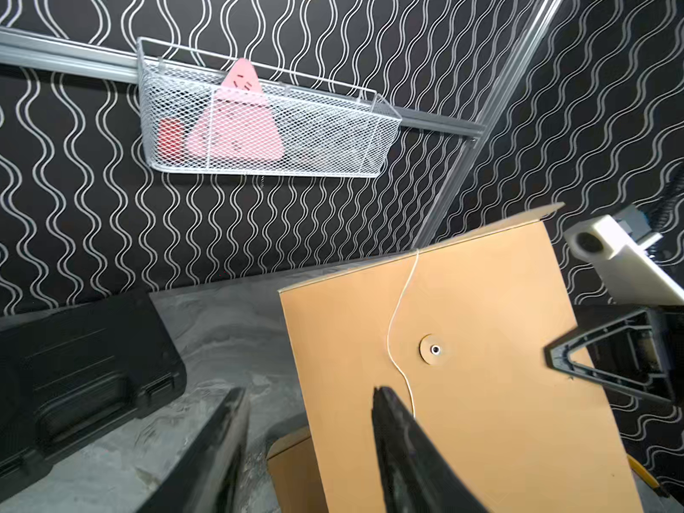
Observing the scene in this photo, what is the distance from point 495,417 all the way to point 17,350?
551 millimetres

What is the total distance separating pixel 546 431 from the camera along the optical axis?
0.251 m

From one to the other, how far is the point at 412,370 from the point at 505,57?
2.776ft

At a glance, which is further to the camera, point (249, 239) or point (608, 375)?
point (249, 239)

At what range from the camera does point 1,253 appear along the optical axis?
0.393 meters

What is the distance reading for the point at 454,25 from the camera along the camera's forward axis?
0.619 m

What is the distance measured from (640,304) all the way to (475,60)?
2.170 ft

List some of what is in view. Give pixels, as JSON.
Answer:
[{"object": "pink triangle", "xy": [242, 80]}]

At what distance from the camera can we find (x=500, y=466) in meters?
0.245

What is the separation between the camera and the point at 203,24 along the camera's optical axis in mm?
369

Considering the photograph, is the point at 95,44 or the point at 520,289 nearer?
the point at 520,289

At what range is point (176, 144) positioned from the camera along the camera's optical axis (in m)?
0.318

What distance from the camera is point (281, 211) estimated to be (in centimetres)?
63.8

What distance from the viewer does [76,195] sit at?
406 millimetres

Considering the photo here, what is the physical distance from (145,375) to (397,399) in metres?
0.421

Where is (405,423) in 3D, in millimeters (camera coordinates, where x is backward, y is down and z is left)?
(-79, 41, -16)

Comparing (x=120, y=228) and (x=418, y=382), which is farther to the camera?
(x=120, y=228)

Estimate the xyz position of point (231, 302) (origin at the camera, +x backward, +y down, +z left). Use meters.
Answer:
(-0.594, 0.090, 0.237)
